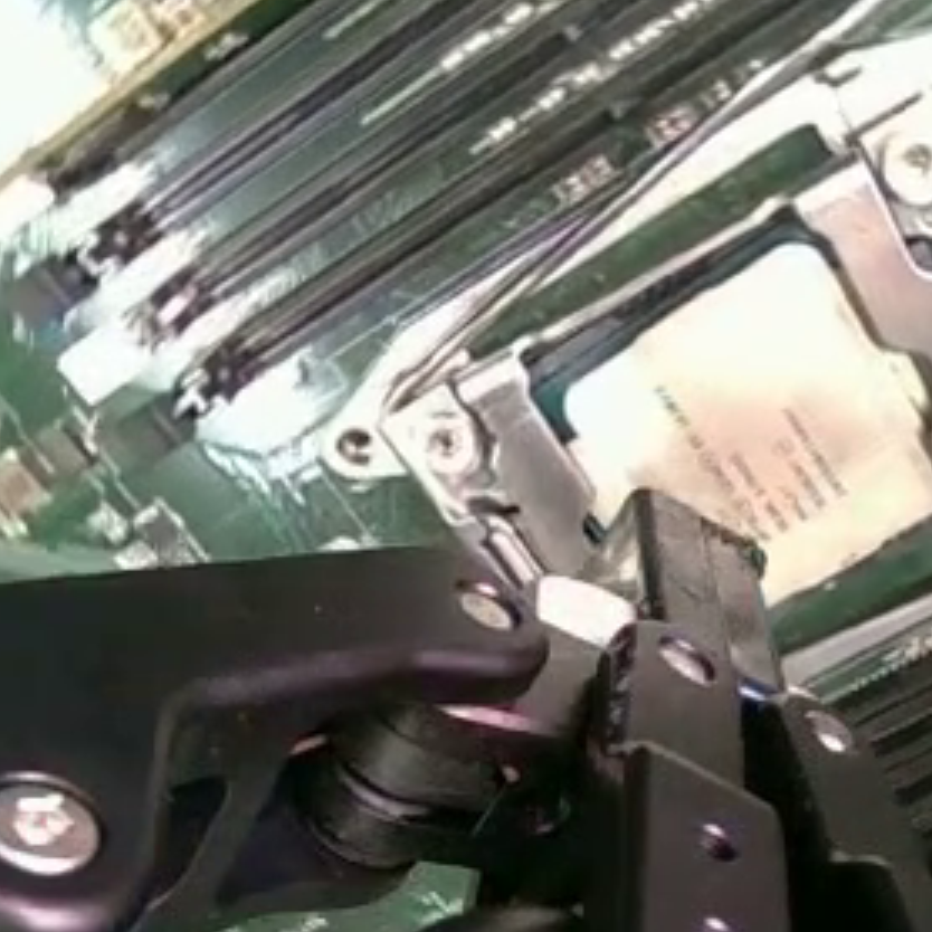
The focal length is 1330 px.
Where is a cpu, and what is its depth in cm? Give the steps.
Location: (799, 427)
Opposite edges: (678, 308), (843, 573)
Span in pixels = sqrt((843 - 678)**2 + (573 - 308)**2) = 312 px
True span ~ 4.5 cm
Depth = focal length * true span / span in pixels = 1330 * 4.5 / 312 = 19.2 cm
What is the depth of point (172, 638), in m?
0.091
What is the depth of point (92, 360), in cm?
16.4
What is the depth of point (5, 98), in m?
0.166
